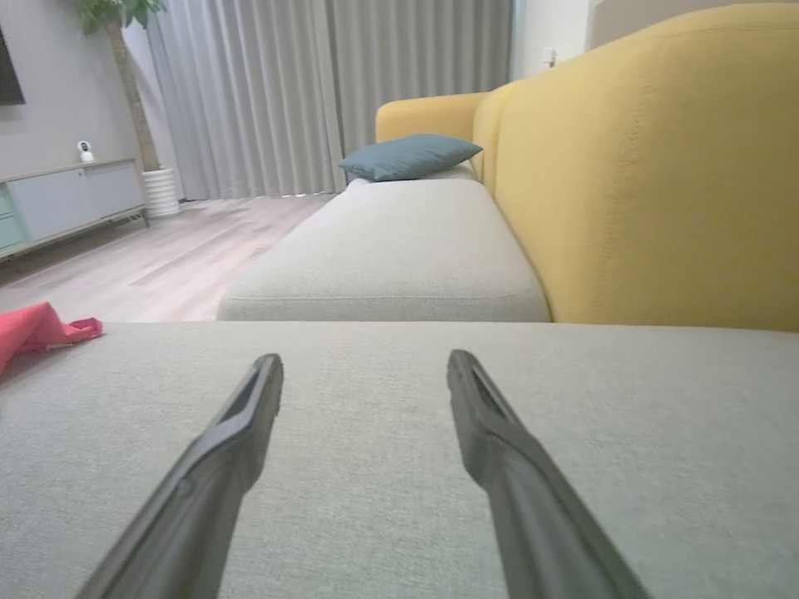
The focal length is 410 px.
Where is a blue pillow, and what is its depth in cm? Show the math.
Pixel: (412, 156)
Edges: (349, 172), (472, 143)
Apparent span = sqrt((472 - 349)^2 + (172 - 143)^2) = 126 px
True span ≈ 52.5 cm
Depth = focal length * true span / apparent span = 410 * 52.5 / 126 = 170.8 cm
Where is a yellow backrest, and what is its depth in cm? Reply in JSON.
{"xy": [693, 146], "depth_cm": 42.6}
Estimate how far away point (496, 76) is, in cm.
314.4
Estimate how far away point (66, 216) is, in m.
2.382
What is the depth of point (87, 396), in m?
0.374
